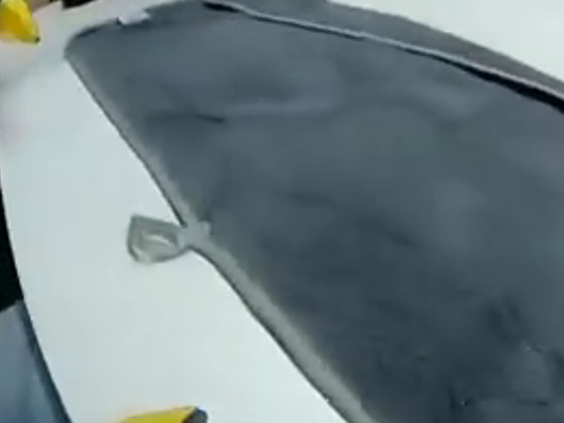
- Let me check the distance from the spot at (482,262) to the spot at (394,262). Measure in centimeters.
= 4.1
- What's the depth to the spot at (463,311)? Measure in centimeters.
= 17.2
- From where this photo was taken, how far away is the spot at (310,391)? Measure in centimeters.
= 16.0
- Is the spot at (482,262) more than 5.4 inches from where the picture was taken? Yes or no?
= yes
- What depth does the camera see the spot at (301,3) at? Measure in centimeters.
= 45.4
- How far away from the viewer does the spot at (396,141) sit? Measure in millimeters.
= 265
